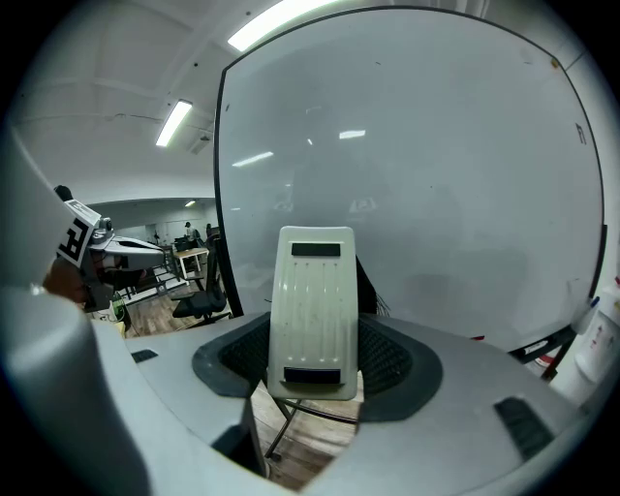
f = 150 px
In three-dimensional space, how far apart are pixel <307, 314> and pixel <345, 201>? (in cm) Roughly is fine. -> 19 centimetres
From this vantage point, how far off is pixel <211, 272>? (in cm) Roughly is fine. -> 135 centimetres
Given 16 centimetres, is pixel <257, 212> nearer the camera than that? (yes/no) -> No
